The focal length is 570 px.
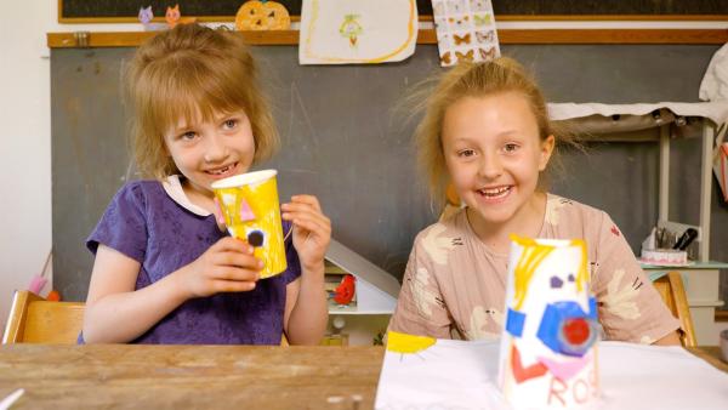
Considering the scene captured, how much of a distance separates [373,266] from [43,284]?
4.48 feet

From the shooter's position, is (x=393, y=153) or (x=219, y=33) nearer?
(x=219, y=33)

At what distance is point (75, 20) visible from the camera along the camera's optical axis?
2.33 m

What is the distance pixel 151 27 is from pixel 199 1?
0.73 ft

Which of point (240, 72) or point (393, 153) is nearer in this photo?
point (240, 72)

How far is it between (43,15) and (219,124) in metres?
1.95

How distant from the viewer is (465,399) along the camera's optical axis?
0.48 meters

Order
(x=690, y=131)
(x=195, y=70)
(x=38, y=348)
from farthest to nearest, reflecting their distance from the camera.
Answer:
(x=690, y=131) → (x=195, y=70) → (x=38, y=348)

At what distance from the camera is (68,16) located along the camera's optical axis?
234cm

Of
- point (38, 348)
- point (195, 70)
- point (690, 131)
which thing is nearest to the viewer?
point (38, 348)

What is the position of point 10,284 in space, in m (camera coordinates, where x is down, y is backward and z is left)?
(0.35, -2.47, 1.54)

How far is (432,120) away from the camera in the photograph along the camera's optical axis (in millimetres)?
1104

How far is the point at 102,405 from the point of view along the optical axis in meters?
0.48

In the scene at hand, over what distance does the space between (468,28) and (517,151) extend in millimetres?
1419

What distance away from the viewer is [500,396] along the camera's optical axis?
49 cm

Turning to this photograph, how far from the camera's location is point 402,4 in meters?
2.25

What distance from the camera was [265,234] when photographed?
0.67 m

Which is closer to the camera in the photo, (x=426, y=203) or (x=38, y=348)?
(x=38, y=348)

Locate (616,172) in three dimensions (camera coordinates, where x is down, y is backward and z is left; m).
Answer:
(-0.13, -2.34, -1.04)

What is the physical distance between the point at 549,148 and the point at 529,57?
4.34 feet

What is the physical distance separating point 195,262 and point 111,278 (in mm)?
226

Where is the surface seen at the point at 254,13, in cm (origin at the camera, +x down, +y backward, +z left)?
(-77, -227, 44)

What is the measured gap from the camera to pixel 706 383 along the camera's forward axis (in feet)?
1.68
